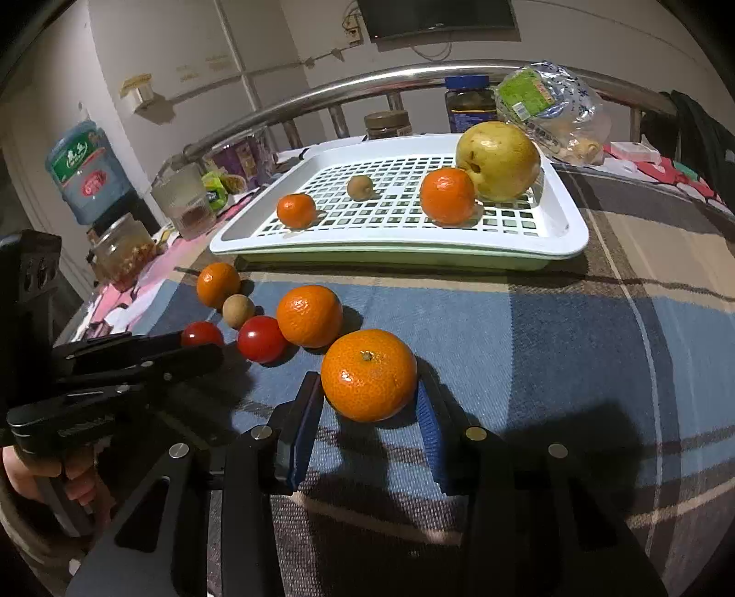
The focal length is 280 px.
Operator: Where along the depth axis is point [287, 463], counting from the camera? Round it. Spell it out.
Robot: seven centimetres
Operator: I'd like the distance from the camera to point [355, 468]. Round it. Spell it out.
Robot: eleven centimetres
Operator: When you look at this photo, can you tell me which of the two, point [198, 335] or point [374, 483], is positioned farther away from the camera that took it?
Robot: point [198, 335]
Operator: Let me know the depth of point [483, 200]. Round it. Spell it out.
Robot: twenty-two centimetres
